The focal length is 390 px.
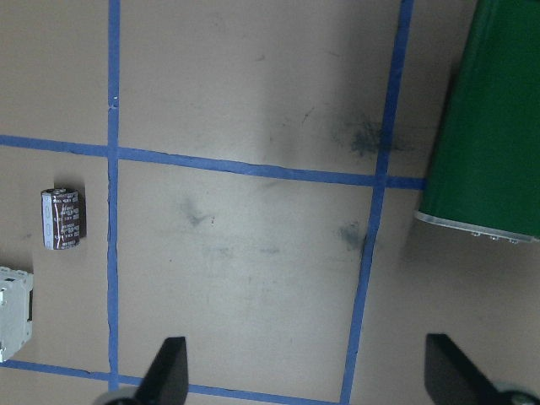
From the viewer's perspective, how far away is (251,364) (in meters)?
0.398

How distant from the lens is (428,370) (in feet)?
0.472

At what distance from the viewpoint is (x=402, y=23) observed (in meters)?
0.318

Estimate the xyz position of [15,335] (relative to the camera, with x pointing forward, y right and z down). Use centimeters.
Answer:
(37.6, -25.0, 12.9)

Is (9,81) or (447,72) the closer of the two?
(447,72)

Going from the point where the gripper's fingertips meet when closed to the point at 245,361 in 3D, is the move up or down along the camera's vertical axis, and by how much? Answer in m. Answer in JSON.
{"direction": "down", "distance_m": 0.104}

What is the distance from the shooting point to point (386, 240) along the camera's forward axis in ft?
1.181

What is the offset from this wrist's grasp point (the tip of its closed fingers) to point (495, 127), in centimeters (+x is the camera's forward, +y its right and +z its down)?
(10.4, 13.9, -10.9)

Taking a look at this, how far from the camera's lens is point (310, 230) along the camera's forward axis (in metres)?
0.362

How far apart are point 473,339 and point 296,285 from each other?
18.0cm

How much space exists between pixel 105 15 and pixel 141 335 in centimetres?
30.2

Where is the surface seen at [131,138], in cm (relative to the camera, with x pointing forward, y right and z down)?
(35.3, -12.9, -5.7)

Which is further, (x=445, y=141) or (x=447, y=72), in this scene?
(x=447, y=72)

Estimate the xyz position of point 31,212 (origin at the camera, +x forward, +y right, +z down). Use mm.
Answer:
(375, -233, 10)

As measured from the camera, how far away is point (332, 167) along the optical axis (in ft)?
1.141

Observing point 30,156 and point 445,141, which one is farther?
point 30,156

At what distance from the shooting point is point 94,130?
0.353 metres

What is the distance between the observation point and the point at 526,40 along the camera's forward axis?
0.826ft

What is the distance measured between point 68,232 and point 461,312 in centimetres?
37.3

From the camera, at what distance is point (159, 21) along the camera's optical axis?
32.9 cm

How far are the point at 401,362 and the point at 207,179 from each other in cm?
26.2

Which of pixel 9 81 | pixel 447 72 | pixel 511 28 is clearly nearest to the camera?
pixel 511 28

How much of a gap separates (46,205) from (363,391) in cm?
35.1

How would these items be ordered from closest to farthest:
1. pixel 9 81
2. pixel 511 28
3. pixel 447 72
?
pixel 511 28 → pixel 447 72 → pixel 9 81

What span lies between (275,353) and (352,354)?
77mm

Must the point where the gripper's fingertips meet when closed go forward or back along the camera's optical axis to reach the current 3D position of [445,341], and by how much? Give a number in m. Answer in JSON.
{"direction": "back", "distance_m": 0.024}

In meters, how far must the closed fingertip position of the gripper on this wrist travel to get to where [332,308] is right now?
0.227
